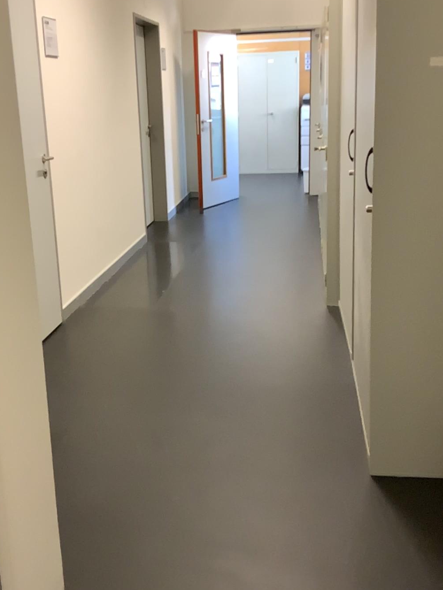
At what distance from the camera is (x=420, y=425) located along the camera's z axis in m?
2.50

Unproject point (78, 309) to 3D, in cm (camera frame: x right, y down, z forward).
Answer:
(-91, 9, 448)

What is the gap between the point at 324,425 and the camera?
2914 millimetres

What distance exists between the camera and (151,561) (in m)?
2.10

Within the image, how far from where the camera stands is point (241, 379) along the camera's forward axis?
3393 mm

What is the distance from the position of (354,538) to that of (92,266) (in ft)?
10.1

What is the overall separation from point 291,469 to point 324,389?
73 cm

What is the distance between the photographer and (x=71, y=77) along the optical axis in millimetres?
4422

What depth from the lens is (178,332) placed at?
4.03 m

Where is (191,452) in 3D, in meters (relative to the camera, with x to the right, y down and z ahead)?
(-0.12, 0.60, 2.73)

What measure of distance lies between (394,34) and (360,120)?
0.95 feet

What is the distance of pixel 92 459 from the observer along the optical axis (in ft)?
8.81

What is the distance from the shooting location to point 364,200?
2377 millimetres

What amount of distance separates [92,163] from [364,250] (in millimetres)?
2811

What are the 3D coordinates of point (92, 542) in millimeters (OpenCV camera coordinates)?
(-399, 760, 2202)

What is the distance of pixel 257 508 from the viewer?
236 cm
